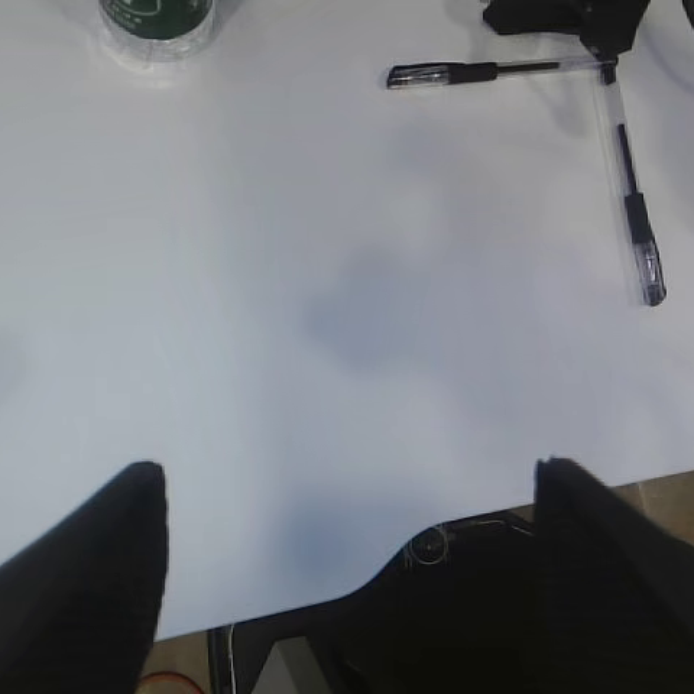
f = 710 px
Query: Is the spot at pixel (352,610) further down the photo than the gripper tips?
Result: Yes.
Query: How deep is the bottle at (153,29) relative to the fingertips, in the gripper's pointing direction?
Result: Roughly 28.0 cm.
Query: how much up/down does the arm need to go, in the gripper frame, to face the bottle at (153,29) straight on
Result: That's 8.1 cm up, gripper frame.
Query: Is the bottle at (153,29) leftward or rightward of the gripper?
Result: Should be left.
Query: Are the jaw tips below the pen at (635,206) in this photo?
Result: Yes.
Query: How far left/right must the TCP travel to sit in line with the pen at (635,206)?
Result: From here, 17.3 cm right.
